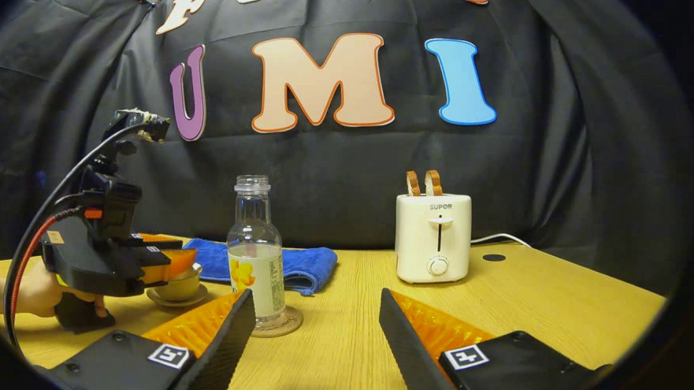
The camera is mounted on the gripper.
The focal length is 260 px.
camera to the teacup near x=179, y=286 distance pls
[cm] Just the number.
26.6
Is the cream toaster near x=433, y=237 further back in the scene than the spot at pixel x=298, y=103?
No
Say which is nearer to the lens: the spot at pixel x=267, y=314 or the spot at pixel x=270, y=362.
spot at pixel x=270, y=362
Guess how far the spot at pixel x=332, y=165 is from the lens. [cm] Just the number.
65.0
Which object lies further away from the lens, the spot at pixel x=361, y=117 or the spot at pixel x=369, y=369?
spot at pixel x=361, y=117
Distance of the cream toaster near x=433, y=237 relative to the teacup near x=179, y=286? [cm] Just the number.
39.5
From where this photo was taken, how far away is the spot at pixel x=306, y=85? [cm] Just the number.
62.0
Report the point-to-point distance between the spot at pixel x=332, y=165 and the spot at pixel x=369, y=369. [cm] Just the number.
54.3
